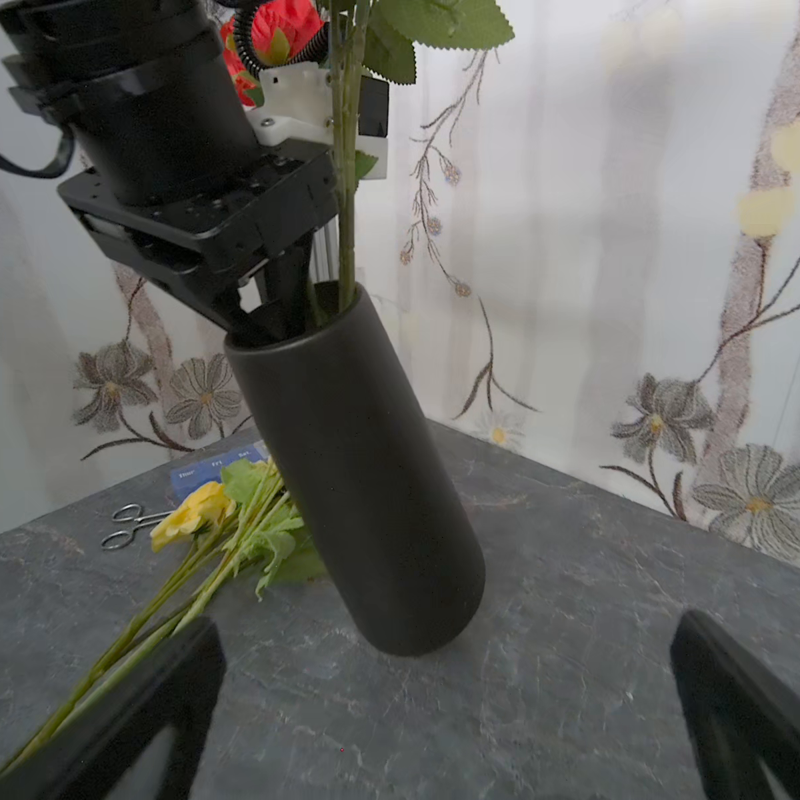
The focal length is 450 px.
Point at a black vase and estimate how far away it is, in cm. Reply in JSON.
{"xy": [334, 407], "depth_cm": 21.3}
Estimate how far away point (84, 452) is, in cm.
52.3
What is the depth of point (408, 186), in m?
0.580
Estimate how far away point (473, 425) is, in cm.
60.9
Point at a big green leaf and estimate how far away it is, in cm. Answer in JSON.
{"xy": [467, 35], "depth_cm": 24.3}
